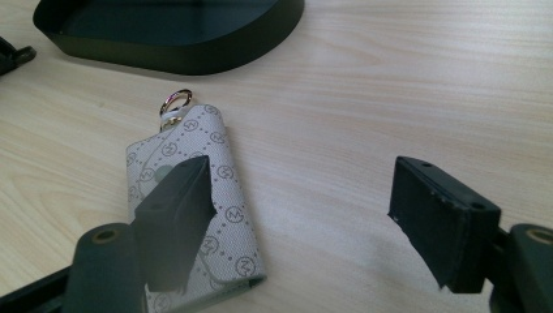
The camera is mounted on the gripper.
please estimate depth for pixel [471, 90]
163 mm
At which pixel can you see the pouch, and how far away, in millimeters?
[196, 133], 159 mm
